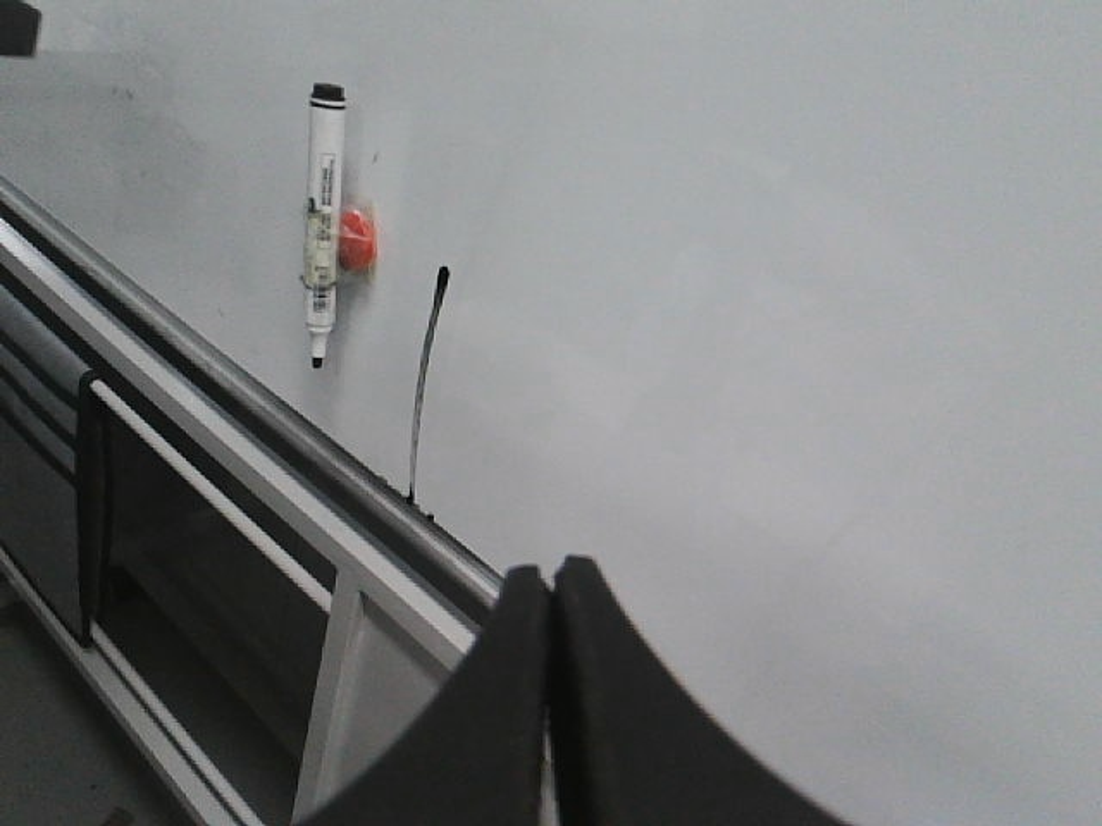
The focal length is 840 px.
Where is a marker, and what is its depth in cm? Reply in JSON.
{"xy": [328, 98], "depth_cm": 36.5}
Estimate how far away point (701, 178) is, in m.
0.29
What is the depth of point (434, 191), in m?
0.37
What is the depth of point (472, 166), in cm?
35.3
